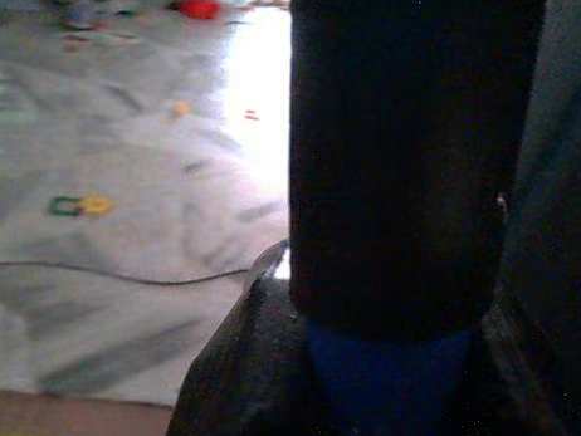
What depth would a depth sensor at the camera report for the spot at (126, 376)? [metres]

0.981

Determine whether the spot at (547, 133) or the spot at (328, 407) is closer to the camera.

spot at (328, 407)

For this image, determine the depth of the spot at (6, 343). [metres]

0.982

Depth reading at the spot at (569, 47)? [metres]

0.603

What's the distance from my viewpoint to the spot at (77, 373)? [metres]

0.964

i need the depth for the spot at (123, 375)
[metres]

0.982

